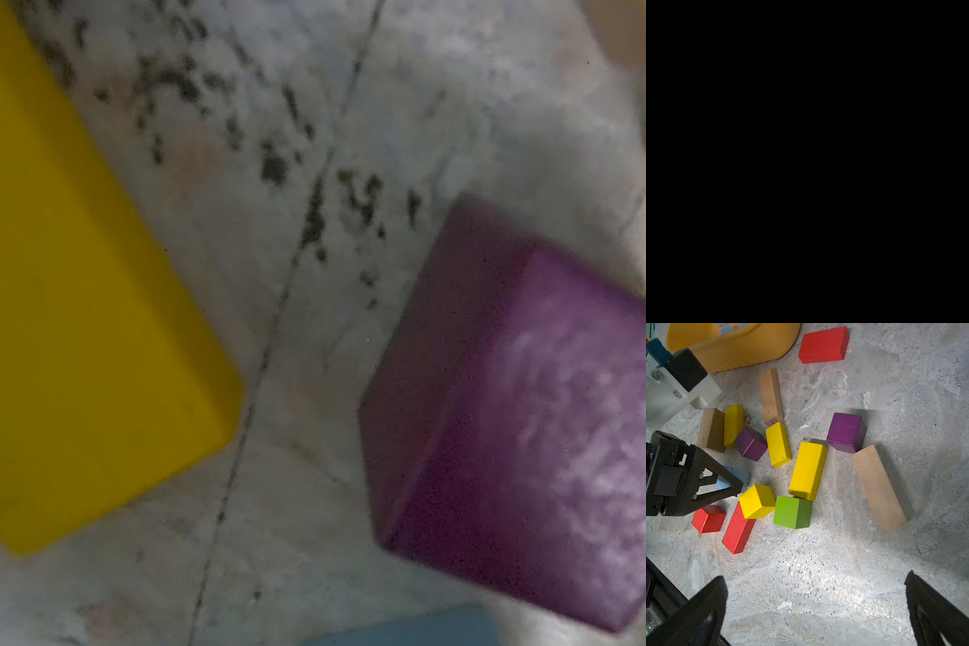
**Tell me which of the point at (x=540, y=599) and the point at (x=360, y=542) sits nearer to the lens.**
the point at (x=540, y=599)

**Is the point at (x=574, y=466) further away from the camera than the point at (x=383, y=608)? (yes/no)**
no

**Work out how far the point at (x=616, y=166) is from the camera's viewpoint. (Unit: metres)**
~0.079 m

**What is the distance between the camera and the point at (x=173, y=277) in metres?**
~0.079 m

